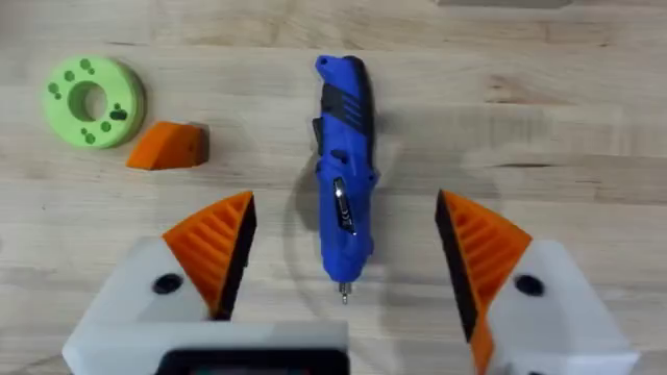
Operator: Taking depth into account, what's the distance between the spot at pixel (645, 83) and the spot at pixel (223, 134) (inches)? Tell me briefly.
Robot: Estimated: 15.9 inches.
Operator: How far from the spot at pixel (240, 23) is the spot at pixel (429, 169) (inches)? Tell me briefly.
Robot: Just about 9.1 inches.
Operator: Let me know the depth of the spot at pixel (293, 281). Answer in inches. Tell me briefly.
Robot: Roughly 15.1 inches.
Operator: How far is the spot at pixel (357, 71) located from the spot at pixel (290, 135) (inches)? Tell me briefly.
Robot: Approximately 3.6 inches.
